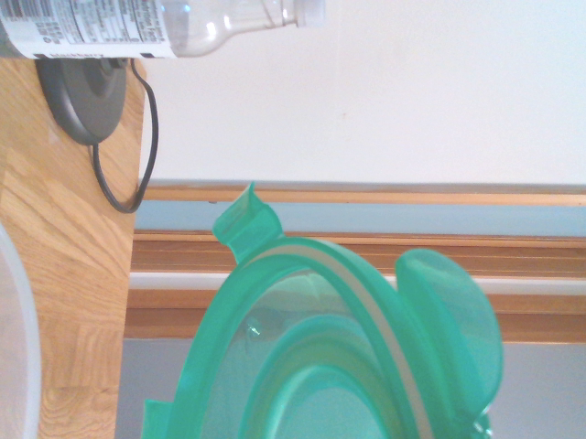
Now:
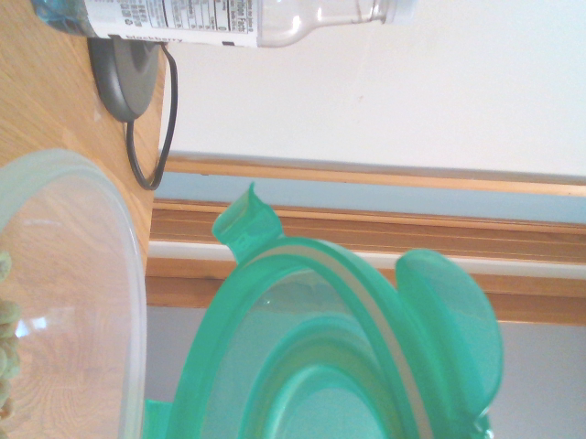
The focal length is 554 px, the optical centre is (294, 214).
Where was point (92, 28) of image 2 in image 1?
[17, 49]
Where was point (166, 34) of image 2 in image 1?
[85, 50]
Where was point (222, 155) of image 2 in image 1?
[222, 180]
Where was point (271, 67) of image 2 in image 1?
[252, 89]
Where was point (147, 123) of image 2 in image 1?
[122, 148]
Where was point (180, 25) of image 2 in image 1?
[95, 39]
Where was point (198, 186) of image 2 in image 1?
[214, 216]
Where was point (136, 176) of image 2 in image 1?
[109, 199]
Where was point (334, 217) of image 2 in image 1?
[352, 241]
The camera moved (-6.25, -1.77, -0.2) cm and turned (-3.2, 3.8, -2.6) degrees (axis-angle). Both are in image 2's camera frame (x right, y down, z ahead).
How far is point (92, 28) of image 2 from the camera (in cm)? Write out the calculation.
Match in image 1: (17, 49)
Lens distortion: small
With the camera's turn undone = (17, 49) rotated by (3.2, -3.8, 2.6) degrees = (-28, -6)
Disparity in x = -28 - 92 = -120 px
Pixels from centre = -28 - 294 = -322 px
Depth = (focal length * move right - pixels from centre * move ahead) / disparity = (554 * (-6.25) - (-322) * (-0.2)) / (-120) = (-3462.5 - 64.4) / (-120) = -3526.9 / (-120) = 29.4 cm
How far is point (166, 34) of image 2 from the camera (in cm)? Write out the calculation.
Match in image 1: (85, 50)
Lens distortion: small
With the camera's turn undone = (85, 50) rotated by (3.2, -3.8, 2.6) degrees = (46, 0)
Disparity in x = 46 - 166 = -120 px
Pixels from centre = 46 - 294 = -248 px
Depth = (focal length * move right - pixels from centre * move ahead) / disparity = (554 * (-6.25) - (-248) * (-0.2)) / (-120) = (-3462.5 - 49.6) / (-120) = -3512.1 / (-120) = 29.3 cm
